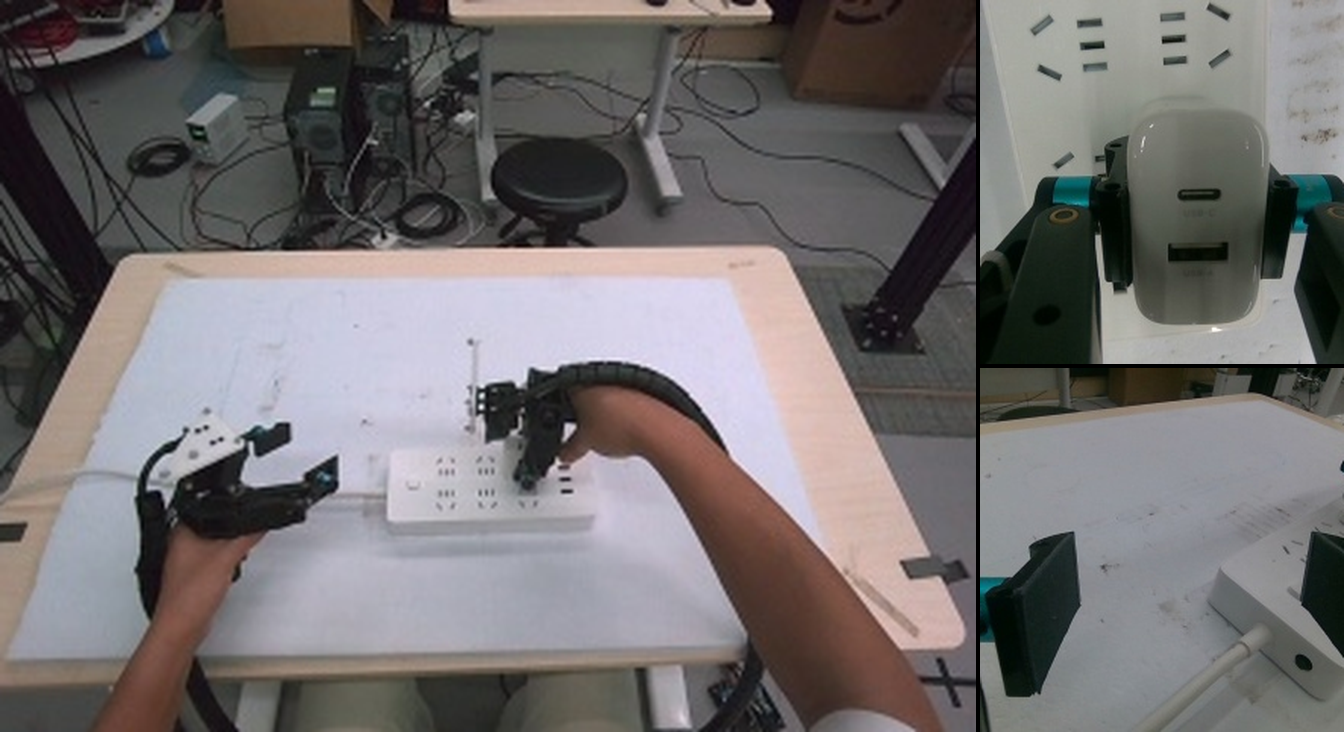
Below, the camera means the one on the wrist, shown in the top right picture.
the white USB charger at <1197, 217> aperture needed:
31 mm
the white USB charger at <1197, 217> len:
54 mm
